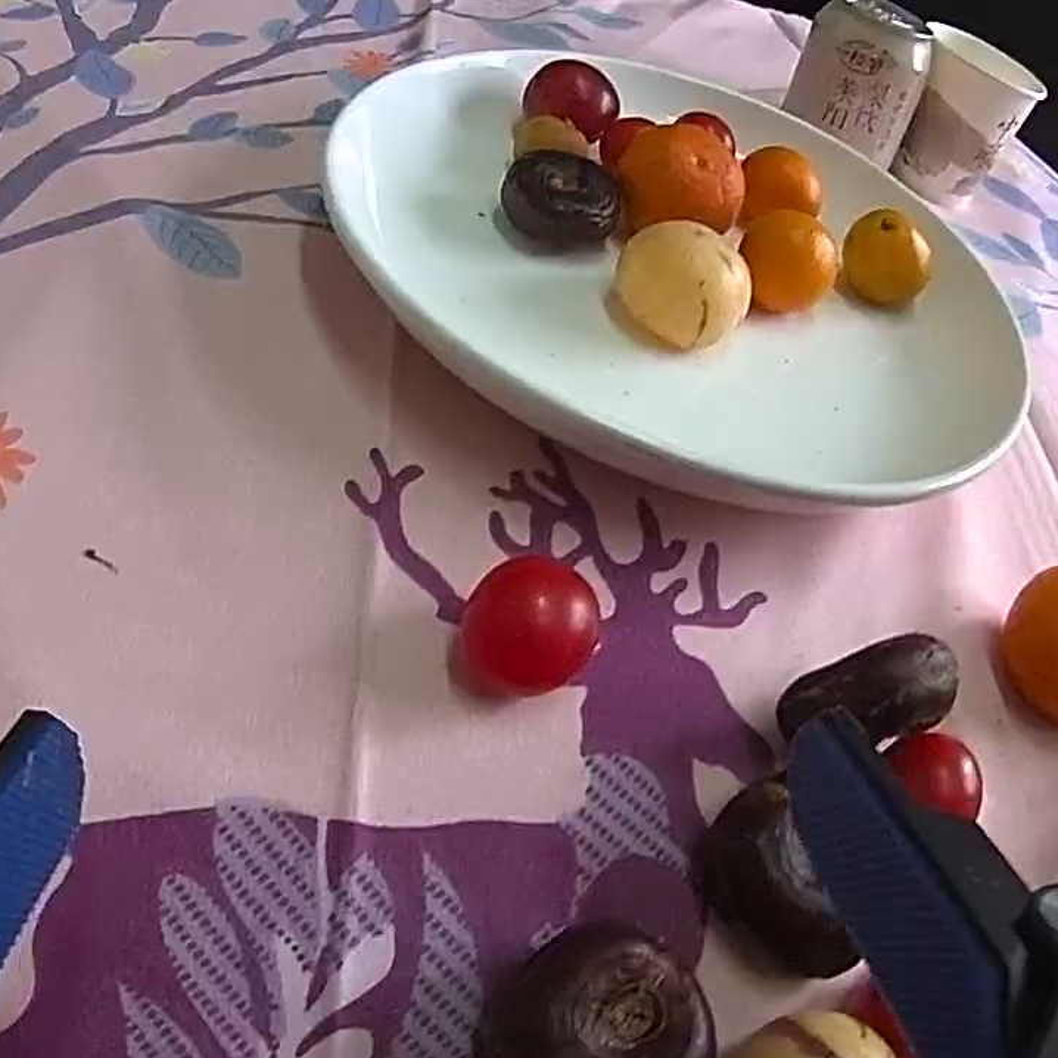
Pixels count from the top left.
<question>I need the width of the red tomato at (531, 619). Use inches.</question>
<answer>Close to 1.2 inches.</answer>
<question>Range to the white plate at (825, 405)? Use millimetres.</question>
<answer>The depth is 276 millimetres.</answer>
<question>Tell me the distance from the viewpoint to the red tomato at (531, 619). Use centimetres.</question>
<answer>18.5 centimetres or so.</answer>
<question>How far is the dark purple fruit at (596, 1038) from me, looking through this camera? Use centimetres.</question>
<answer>The dark purple fruit at (596, 1038) sits about 13.4 centimetres away.</answer>
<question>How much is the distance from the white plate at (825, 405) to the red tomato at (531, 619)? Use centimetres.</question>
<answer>Estimated: 15.0 centimetres.</answer>
